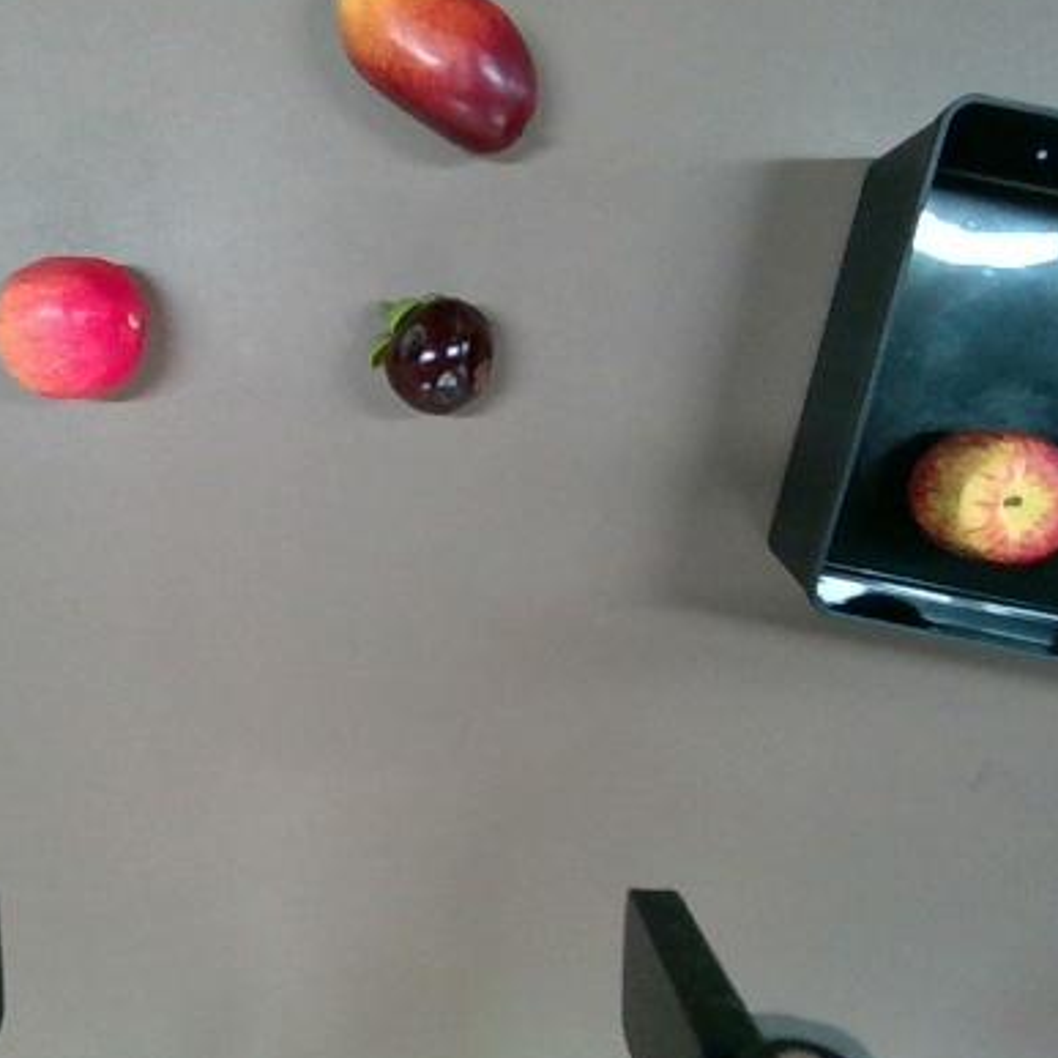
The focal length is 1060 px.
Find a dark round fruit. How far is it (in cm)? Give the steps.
Location: (438, 354)
Opposite edges: (421, 411), (455, 298)
Size in the image = √((455 − 421)² + (411 − 298)²) = 118 px
Physical size ≈ 6.1 cm
Depth = focal length × physical size ÷ size in the image = 1060 × 6.1 ÷ 118 = 54.8 cm
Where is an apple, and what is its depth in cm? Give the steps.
Location: (999, 496)
Opposite edges: (996, 430), (996, 561)
Size in the image = 561 − 430 = 131 px
Physical size ≈ 6.6 cm
Depth = focal length × physical size ÷ size in the image = 1060 × 6.6 ÷ 131 = 53.4 cm
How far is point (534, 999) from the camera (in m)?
0.67
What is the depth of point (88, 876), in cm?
67.1
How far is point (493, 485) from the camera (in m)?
0.61
